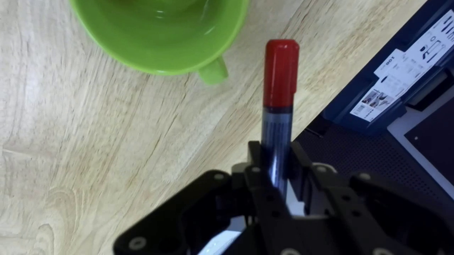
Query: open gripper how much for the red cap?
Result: 1.8 cm.
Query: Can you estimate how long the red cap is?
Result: 3.6 cm.
